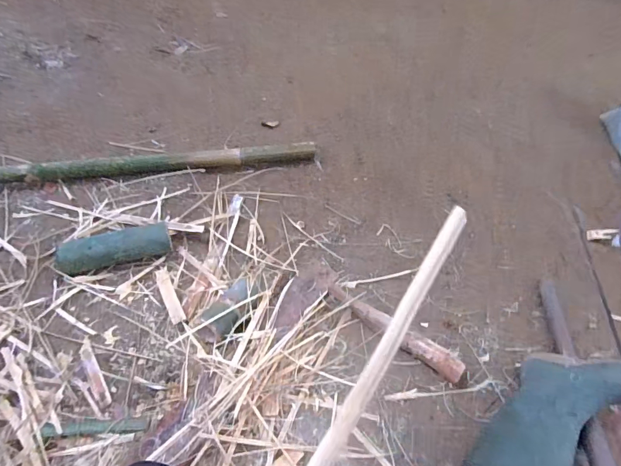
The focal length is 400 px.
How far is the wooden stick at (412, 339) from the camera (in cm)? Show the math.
Endpoints: (330, 285), (467, 380)
Real span ~ 39.2 cm
Span in the image = sqrt((467 - 330)**2 + (380 - 285)**2) = 167 px
Depth = focal length * real span / span in the image = 400 * 39.2 / 167 = 93.9 cm
